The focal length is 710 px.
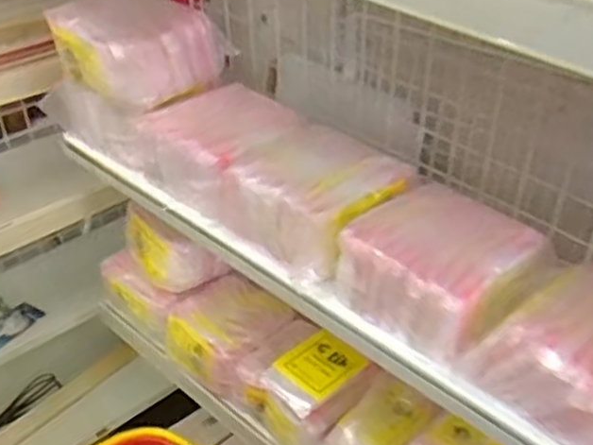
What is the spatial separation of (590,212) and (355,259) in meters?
0.29

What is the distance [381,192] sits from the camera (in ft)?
2.63

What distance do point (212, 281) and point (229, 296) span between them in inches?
1.74

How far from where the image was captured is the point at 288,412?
0.95 meters

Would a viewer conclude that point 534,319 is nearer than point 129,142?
Yes

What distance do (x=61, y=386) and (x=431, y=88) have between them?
1.12 meters

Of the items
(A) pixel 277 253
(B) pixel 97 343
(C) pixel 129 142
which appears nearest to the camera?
(A) pixel 277 253

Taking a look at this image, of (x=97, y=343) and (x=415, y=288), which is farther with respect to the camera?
(x=97, y=343)

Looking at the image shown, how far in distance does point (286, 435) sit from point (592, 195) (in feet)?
1.69

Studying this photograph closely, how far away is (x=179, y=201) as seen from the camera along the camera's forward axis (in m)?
0.91

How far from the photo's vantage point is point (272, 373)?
963mm

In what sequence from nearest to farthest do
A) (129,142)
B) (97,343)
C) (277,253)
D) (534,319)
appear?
1. (534,319)
2. (277,253)
3. (129,142)
4. (97,343)

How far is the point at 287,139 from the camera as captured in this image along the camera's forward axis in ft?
2.85

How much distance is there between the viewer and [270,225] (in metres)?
0.81

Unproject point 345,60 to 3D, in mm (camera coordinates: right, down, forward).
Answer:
(69, -218, 995)

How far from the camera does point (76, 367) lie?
63.97 inches

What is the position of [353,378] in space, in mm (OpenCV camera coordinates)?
(82, 222, 986)

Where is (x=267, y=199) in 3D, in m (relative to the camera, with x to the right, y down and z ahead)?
(-0.030, -0.023, 0.790)

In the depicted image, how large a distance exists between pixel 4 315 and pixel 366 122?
86.7 cm

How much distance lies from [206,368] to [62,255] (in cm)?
81.1

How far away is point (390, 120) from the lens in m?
0.99

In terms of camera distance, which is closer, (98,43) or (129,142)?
(98,43)

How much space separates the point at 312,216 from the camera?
2.502ft
